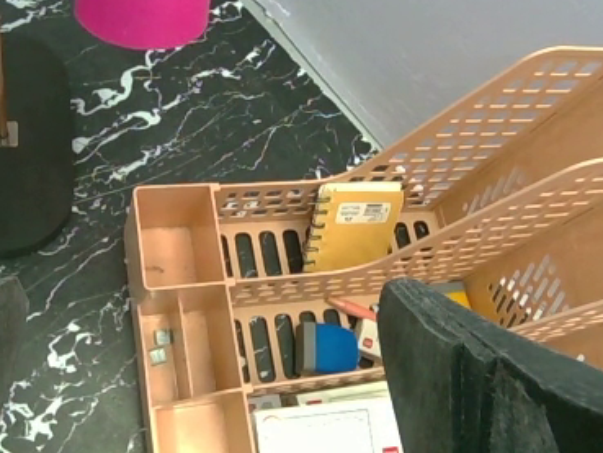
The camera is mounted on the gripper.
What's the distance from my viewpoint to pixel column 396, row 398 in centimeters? 14.0 centimetres.
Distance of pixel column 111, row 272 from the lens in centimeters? 54.7 centimetres.
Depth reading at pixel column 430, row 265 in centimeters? 55.4 centimetres.
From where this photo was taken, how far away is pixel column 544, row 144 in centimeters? 52.9 centimetres.
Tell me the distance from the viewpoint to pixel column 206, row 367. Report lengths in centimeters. 52.8 centimetres.
